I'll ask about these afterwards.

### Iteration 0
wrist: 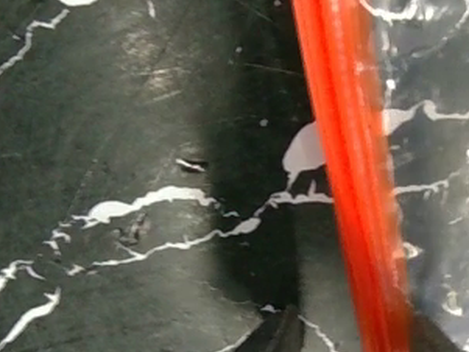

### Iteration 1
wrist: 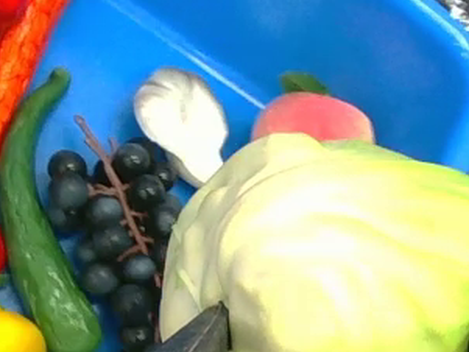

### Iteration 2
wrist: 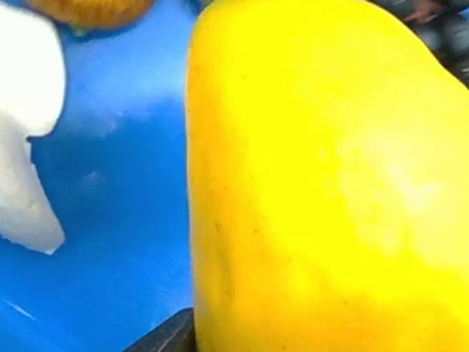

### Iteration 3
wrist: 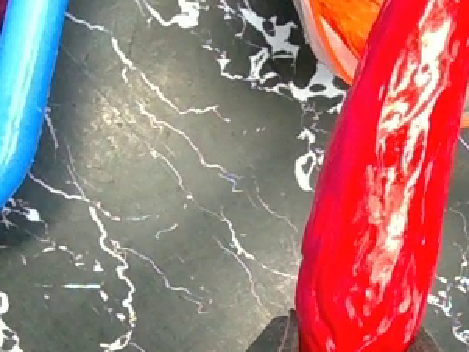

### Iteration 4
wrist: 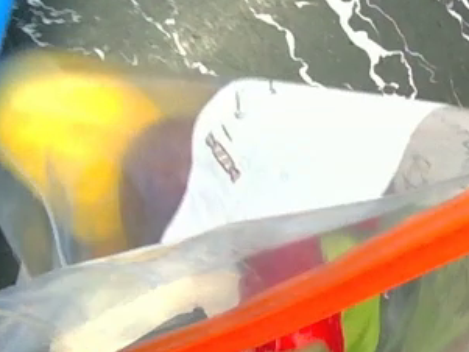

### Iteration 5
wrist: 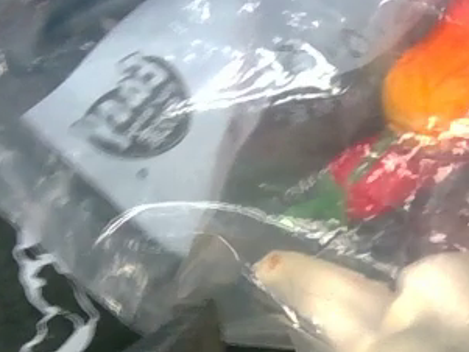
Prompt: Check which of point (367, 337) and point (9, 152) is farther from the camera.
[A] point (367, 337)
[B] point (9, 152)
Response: B

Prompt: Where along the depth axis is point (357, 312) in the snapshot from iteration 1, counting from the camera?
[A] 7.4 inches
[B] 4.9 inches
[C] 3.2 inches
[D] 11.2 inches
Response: B

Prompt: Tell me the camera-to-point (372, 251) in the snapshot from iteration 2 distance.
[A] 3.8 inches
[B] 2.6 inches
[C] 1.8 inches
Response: A

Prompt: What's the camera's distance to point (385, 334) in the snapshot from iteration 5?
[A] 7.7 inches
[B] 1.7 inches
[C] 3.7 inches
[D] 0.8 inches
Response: A

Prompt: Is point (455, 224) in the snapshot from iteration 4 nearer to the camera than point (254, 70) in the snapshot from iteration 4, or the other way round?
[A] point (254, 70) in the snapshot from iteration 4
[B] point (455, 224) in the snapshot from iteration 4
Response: B

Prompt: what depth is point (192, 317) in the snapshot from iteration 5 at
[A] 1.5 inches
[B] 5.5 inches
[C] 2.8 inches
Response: B

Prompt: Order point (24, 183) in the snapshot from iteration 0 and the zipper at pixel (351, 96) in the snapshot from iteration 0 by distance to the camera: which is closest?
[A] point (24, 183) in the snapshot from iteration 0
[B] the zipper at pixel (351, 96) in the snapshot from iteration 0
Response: B

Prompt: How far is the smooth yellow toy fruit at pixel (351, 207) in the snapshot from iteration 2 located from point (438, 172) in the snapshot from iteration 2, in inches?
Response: 0.6 inches.

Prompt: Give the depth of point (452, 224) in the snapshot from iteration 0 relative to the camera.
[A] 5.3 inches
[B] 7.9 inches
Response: A

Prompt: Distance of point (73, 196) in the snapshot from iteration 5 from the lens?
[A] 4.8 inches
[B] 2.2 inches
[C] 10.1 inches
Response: C

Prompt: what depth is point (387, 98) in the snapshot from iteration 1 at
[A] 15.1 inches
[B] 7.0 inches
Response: A

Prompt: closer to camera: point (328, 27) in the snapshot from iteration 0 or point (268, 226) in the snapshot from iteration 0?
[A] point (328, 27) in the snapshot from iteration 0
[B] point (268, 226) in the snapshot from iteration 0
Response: A

